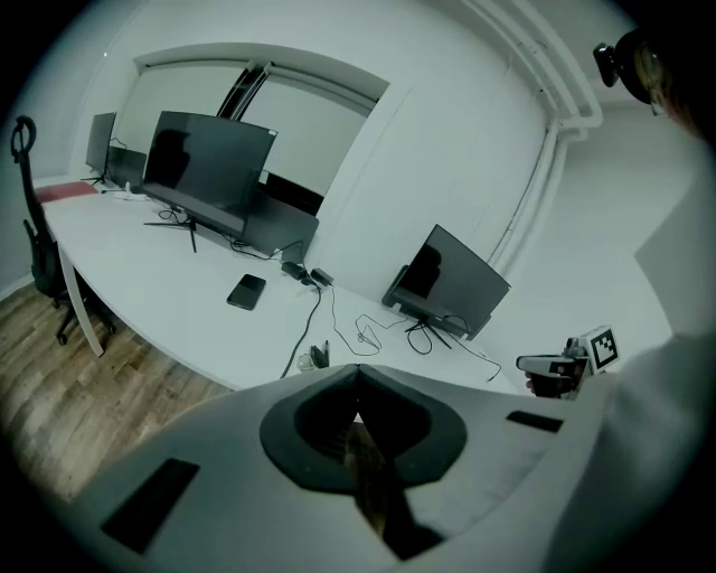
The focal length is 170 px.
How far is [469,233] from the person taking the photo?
87.3cm

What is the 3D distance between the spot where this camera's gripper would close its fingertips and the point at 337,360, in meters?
0.34

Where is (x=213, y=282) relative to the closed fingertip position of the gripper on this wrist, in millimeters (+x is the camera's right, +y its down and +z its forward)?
(-423, -58, 296)

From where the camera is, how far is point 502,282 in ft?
2.38

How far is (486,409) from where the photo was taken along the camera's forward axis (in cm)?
4.5

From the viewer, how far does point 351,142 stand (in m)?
0.76

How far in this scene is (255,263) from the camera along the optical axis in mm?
619

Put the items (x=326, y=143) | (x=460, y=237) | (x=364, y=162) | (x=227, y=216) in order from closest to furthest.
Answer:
(x=227, y=216) < (x=364, y=162) < (x=326, y=143) < (x=460, y=237)

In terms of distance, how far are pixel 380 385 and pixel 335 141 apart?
3.482 feet

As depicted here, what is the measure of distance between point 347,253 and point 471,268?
1.962 feet

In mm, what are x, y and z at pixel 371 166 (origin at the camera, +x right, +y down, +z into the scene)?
(73, -547, 690)

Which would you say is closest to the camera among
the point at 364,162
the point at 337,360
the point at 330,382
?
the point at 330,382

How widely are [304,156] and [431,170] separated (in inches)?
26.15

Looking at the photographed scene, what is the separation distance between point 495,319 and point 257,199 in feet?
5.44

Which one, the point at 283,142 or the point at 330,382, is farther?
the point at 283,142

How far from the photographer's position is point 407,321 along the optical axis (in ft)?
2.83

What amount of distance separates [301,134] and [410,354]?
1186 mm

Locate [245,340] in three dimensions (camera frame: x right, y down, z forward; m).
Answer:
(-0.244, 0.125, 0.325)

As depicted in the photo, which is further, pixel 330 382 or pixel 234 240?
pixel 234 240

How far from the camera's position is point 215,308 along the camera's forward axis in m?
0.34

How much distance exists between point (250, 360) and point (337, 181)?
29.18 inches

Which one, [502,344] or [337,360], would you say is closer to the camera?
[337,360]

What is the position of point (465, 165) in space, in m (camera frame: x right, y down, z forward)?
(0.596, -0.648, 0.711)

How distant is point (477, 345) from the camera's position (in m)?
1.08

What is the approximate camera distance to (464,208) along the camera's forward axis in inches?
31.95

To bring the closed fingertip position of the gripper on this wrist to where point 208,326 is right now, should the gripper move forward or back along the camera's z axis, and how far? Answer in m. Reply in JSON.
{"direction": "forward", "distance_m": 0.186}

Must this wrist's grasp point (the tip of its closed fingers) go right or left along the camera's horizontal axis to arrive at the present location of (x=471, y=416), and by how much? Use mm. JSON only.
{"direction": "right", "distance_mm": 33}
